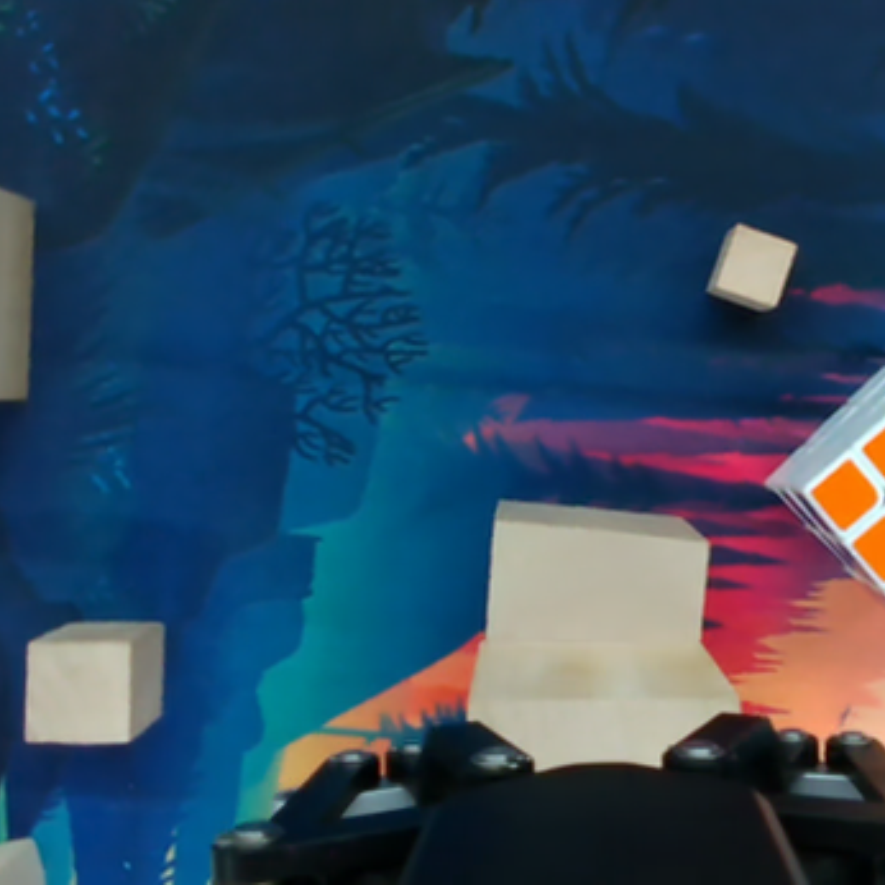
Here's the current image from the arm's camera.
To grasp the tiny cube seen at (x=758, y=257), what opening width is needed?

A grasp on the tiny cube seen at (x=758, y=257) requires a jaw opening of about 2.1 cm.

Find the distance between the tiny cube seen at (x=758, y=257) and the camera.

Looking through the camera, the tiny cube seen at (x=758, y=257) is about 34.9 cm away.

